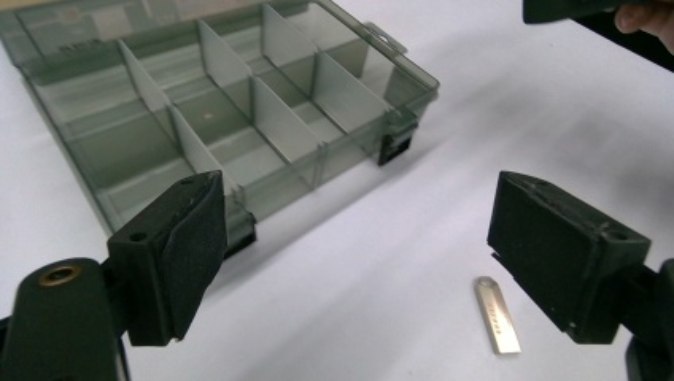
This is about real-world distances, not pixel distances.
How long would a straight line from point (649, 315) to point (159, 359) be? 16.4 centimetres
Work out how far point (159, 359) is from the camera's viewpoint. 14.5 centimetres
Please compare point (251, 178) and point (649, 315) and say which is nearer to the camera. point (649, 315)
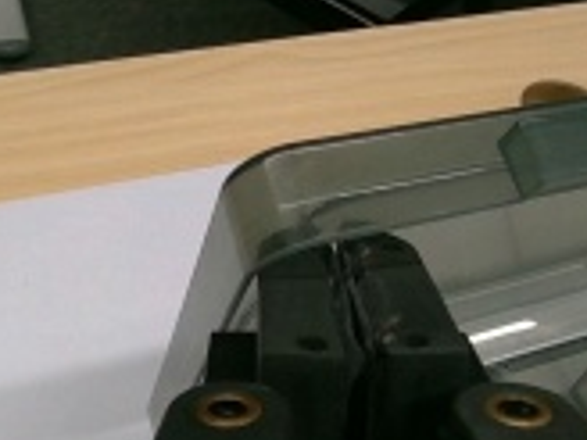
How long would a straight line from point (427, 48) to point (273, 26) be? 108.9 centimetres
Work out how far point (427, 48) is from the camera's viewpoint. 42.9 centimetres
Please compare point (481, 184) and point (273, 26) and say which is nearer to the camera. point (481, 184)
